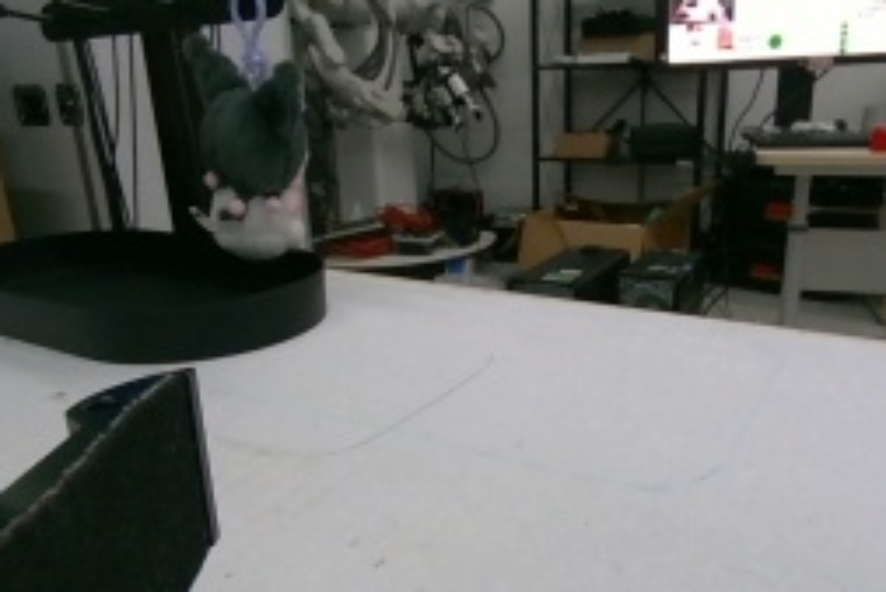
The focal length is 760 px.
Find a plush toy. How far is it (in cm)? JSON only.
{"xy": [257, 148], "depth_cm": 45.3}
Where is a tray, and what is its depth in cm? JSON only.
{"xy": [159, 271], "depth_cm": 58.2}
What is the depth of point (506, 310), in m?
0.47
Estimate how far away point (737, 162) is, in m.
2.70
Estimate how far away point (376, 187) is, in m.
3.05
